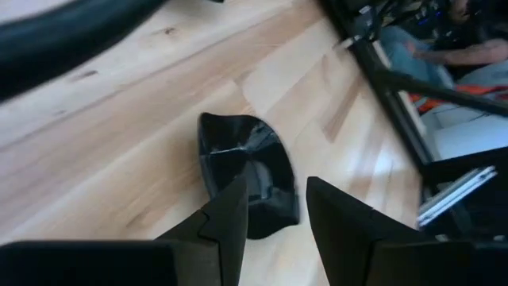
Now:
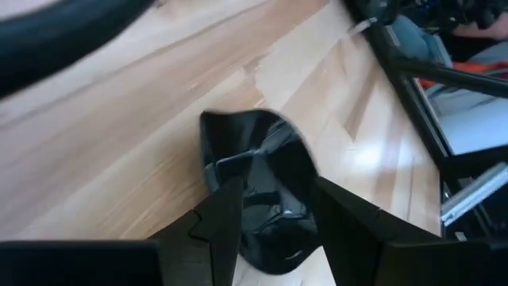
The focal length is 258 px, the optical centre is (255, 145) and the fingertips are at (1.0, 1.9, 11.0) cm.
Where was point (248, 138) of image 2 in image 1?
[236, 137]
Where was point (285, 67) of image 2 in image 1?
[271, 80]
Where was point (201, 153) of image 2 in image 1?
[197, 146]
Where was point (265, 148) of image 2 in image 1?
[248, 146]
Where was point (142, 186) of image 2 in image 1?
[143, 173]
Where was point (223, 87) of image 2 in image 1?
[217, 95]
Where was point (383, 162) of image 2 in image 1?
[360, 165]
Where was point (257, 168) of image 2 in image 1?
[240, 161]
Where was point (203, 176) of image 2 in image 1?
[198, 164]
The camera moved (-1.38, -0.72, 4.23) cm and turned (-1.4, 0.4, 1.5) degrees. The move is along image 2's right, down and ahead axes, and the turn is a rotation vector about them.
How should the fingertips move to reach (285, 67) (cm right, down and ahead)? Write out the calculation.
Match in image 1: (271, 80)
Lens distortion: small
Corrected for the turn = (271, 80) rotated by (1.4, -0.4, -1.5) degrees = (267, 73)
Shift in x = 267 - 285 = -18 px
Pixels from centre = 267 - 255 = 12 px
Depth = (focal length * move right - pixels from centre * move ahead) / shift = (258 * (-1.38) - 12 * 4.23) / (-18) = (-356.04 - 50.76) / (-18) = -406.8 / (-18) = 22.6 cm
Right of the camera = (x - centre x) * depth / focal length = (285 - 255) * 22.6 / 258 = 2.6 cm
Down from the camera = (y - centre y) * depth / focal length = (67 - 145) * 22.6 / 258 = -6.8 cm
Offset = (right, down, depth) - fingertips = (2.6, -6.8, 22.6) - (1.0, 1.9, 11.0) = (1.6, -8.7, 11.6) cm
Between the fingers? no
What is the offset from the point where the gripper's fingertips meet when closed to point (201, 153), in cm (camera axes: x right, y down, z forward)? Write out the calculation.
Match in image 1: (197, 146)
Lens distortion: small
Corrected for the turn = (197, 146) rotated by (1.4, -0.4, -1.5) degrees = (195, 141)
Shift in y = 141 - 153 = -12 px
Pixels from centre = 141 - 145 = -4 px
Depth = (focal length * move down - pixels from centre * move ahead) / shift = (258 * (-0.72) - (-4) * 4.23) / (-12) = (-185.76 - (-16.92)) / (-12) = -168.84 / (-12) = 14.1 cm
Right of the camera = (x - centre x) * depth / focal length = (201 - 255) * 14.1 / 258 = -3.0 cm
Down from the camera = (y - centre y) * depth / focal length = (153 - 145) * 14.1 / 258 = 0.4 cm
Offset = (right, down, depth) - fingertips = (-3.0, 0.4, 14.1) - (1.0, 1.9, 11.0) = (-4.0, -1.5, 3.1) cm
Between the fingers? no
